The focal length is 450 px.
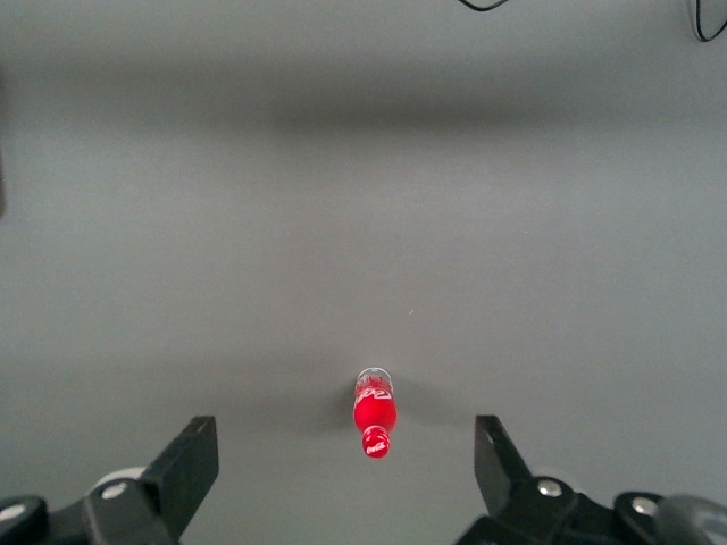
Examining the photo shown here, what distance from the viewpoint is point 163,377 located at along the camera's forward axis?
64.0 cm

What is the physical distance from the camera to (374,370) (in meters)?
0.64

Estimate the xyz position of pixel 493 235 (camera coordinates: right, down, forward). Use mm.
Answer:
(169, -46, 618)

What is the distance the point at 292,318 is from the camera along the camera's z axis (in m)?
0.63

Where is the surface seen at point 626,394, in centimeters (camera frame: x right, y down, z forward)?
(36.3, 17.8, 64.4)

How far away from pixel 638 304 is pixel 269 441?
0.55m

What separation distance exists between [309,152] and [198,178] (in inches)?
6.10

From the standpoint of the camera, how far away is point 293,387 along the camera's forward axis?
0.64 m

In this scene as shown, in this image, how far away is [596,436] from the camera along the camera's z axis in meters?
0.65

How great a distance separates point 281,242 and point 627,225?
472 millimetres

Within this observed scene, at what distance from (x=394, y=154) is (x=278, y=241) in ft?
0.65

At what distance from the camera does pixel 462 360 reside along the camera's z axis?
25.07 inches

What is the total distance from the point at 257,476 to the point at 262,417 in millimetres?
92

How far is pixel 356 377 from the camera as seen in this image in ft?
2.10

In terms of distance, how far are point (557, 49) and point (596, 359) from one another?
0.42 meters

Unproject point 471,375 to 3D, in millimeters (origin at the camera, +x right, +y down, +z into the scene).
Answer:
(144, 151, 639)

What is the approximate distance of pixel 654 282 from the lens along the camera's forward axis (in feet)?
2.05

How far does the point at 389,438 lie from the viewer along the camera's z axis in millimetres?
532
